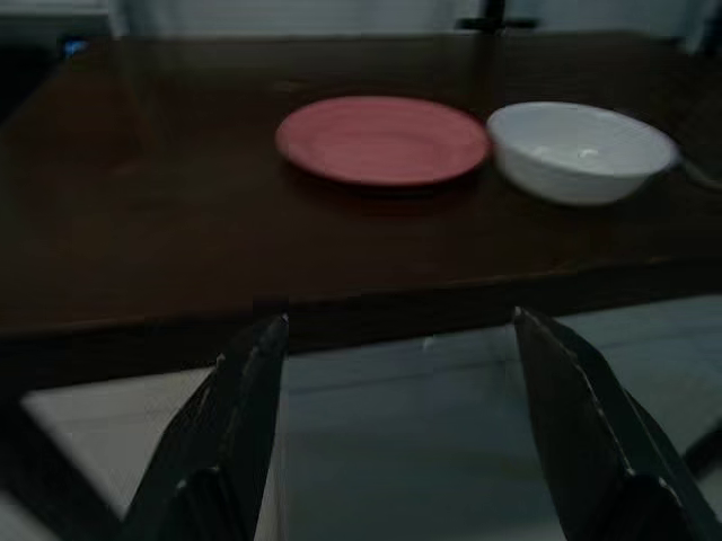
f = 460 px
The distance between the camera and the spot at (615, 45) comes out to 89.6 centimetres.
The Euclidean distance from the spot at (91, 255) to the spot at (229, 358) measures 26.4 centimetres.
The segment joining the spot at (440, 260) and the spot at (615, 45) has a length of 84.5 centimetres.
In this image, the depth of the spot at (166, 256) is roughly 30.2 centimetres.
A straight line from the spot at (166, 256) to the spot at (419, 134) would be 27.8 centimetres long.
The depth of the spot at (419, 134) is 46.7 centimetres.
Relative to the camera, the spot at (229, 358) sits at a depth of 8.5 centimetres.
